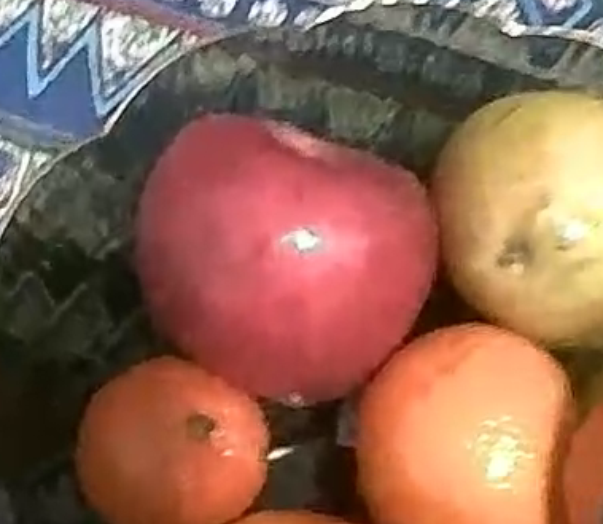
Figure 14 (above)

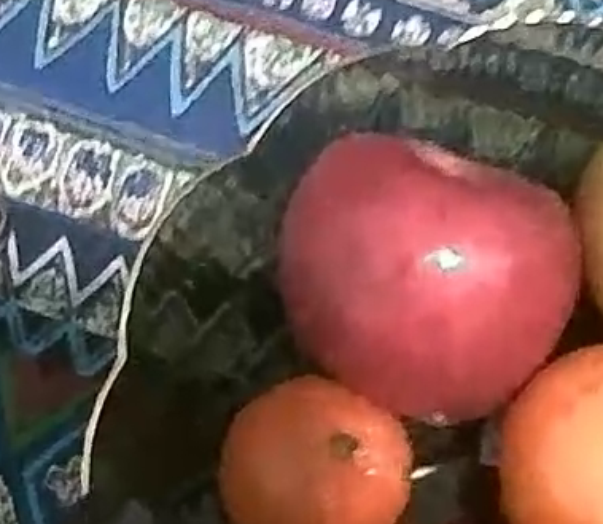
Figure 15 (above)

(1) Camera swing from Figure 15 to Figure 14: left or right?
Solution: Right.
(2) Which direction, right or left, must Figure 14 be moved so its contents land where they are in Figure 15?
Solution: Right.
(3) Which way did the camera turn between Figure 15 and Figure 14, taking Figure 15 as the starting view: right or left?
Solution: Right.
